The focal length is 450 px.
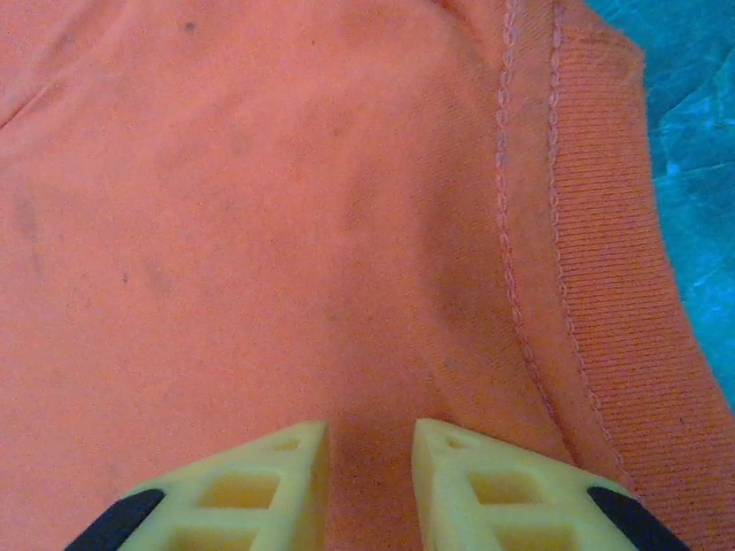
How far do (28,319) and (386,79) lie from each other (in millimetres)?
135

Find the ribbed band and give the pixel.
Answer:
(609, 287)

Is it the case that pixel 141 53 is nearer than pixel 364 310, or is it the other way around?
pixel 364 310

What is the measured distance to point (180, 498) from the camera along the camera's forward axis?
0.063 m

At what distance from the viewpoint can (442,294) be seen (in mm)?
94

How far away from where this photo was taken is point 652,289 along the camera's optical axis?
0.079m

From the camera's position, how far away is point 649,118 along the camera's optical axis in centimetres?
8.0

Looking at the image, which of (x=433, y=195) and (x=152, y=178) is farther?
(x=152, y=178)

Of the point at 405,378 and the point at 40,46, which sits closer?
the point at 405,378

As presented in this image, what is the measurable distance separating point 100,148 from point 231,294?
6.7cm

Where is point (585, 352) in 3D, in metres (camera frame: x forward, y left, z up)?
(0.083, -0.039, -0.015)

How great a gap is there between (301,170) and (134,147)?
0.189ft

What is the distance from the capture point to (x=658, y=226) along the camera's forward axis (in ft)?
0.261

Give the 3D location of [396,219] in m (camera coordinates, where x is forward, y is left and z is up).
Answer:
(0.097, -0.005, 0.011)

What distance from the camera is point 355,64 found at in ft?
0.337

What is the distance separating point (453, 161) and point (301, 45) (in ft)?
0.162

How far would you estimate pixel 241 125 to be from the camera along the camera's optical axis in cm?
11.4

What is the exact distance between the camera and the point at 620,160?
82mm
